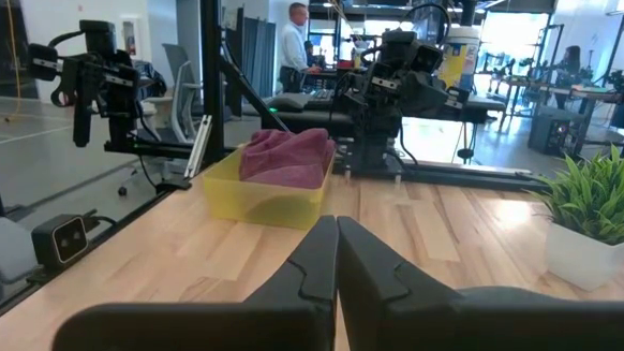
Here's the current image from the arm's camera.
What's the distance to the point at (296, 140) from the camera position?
Roughly 59.9 centimetres.
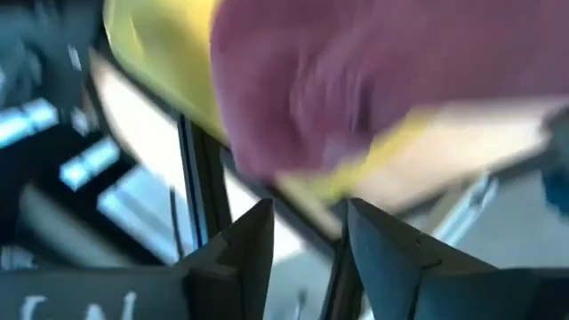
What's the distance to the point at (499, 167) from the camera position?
Roughly 23.4 centimetres.
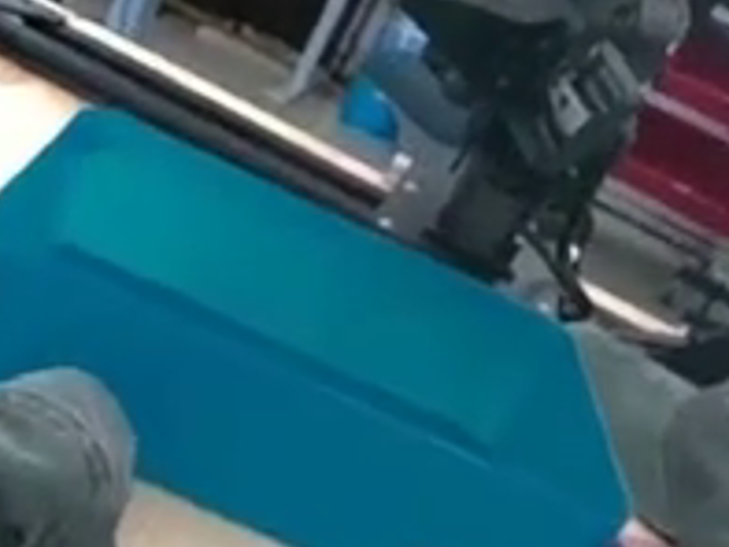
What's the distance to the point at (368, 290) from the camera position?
Roughly 60.2 centimetres.
